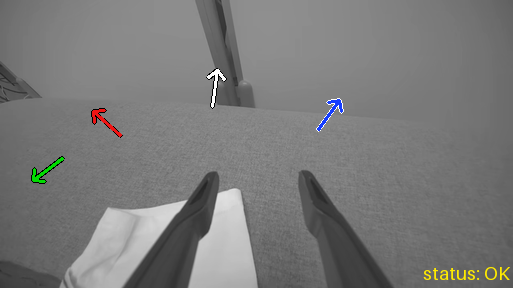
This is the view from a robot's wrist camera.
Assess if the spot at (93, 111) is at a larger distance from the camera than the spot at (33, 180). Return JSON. {"result": true}
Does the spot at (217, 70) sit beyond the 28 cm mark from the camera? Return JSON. {"result": true}
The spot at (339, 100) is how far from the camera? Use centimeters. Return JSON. {"result_cm": 48}
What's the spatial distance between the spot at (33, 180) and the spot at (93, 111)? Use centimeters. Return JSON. {"result_cm": 14}
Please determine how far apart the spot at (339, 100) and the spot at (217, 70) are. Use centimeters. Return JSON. {"result_cm": 32}
